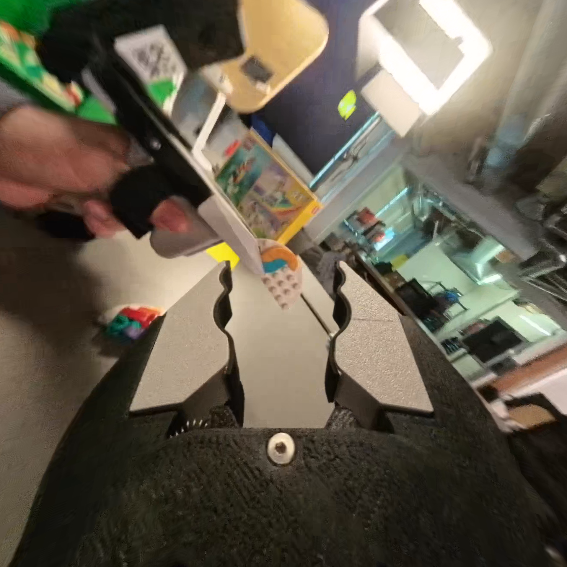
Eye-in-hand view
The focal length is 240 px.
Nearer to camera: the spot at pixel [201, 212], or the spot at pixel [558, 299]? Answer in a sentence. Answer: The spot at pixel [201, 212] is the nearer one.
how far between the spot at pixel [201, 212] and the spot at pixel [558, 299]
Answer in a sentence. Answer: That's roughly 21.7 feet.
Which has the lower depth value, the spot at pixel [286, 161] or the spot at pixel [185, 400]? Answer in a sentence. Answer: Pretty sure it's the spot at pixel [185, 400].
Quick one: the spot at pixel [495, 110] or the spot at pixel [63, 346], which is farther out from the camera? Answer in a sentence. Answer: I'd go with the spot at pixel [495, 110].
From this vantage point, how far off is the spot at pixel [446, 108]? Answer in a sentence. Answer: I'd estimate 12.1 feet.
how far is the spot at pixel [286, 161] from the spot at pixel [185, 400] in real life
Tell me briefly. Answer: Close to 13.9 feet.
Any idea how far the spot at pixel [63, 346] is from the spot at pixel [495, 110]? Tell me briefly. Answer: Close to 15.6 feet.
